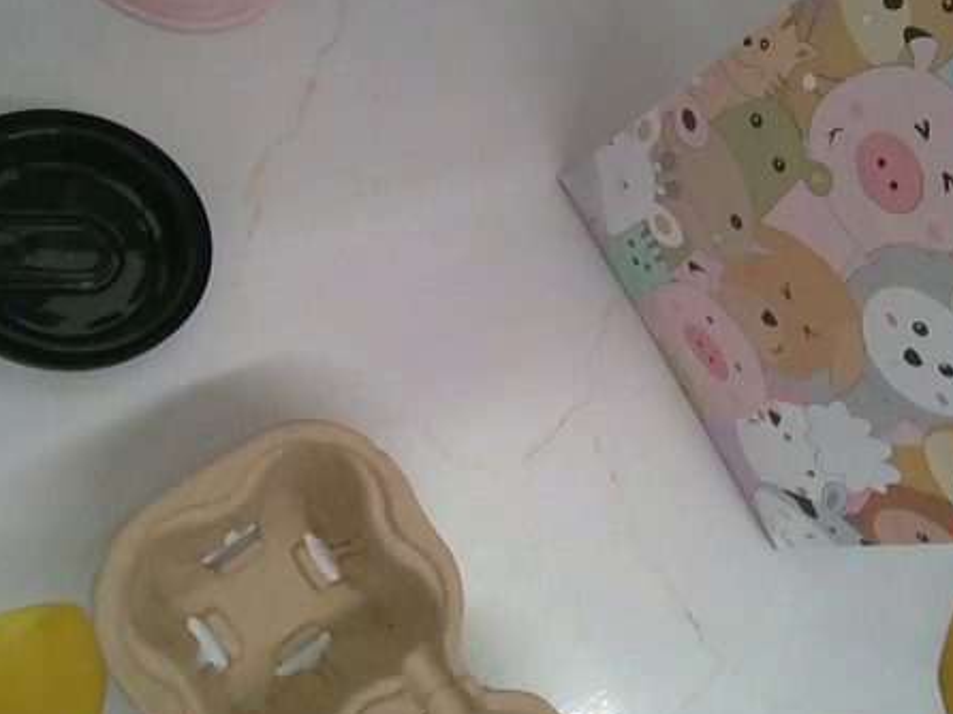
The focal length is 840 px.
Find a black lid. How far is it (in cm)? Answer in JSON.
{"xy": [56, 227], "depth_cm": 28.7}
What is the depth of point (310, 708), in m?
0.27
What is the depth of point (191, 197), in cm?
29.9
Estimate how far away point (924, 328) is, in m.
0.27
